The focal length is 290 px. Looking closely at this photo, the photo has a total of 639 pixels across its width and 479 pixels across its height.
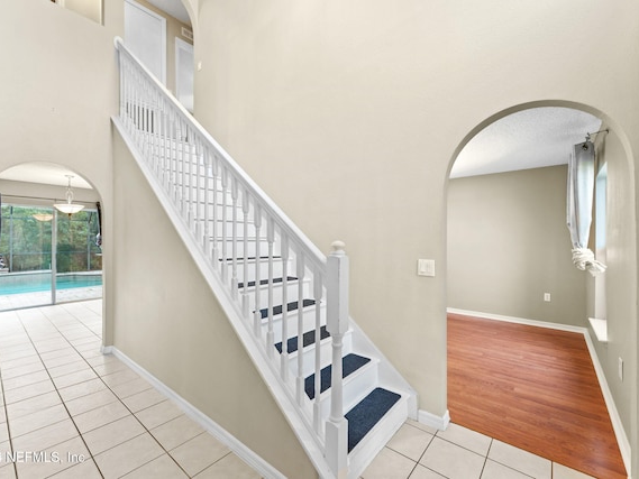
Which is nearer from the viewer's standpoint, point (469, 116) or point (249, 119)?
point (469, 116)

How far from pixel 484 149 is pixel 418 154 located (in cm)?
224

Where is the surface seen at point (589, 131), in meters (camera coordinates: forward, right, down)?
(3.14, 2.90, -1.16)

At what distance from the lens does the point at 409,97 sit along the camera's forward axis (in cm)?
212

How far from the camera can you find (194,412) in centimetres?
212

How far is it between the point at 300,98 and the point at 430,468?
2975mm

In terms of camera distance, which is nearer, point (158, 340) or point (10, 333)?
point (158, 340)

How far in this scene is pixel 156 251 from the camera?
2.48 metres

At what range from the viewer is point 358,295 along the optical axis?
2.40 metres

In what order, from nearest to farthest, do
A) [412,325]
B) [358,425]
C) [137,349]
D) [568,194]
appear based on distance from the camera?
[358,425]
[412,325]
[137,349]
[568,194]

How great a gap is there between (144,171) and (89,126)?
1.12 meters

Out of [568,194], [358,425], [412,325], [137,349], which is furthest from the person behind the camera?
[568,194]

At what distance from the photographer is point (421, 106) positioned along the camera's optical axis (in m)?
2.06

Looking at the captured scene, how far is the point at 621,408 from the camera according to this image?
1998 millimetres

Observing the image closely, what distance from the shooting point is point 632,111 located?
1.42m

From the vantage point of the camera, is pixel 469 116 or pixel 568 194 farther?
pixel 568 194

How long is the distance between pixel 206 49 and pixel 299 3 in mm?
1684

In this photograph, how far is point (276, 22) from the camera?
2.97 metres

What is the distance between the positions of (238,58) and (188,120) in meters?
1.61

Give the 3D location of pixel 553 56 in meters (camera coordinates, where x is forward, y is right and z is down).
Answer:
(1.61, 1.29, -1.01)

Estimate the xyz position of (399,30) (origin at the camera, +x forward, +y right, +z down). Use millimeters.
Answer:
(2150, 588, -1536)

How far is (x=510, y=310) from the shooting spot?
4.83 metres

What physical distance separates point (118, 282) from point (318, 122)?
8.68 feet
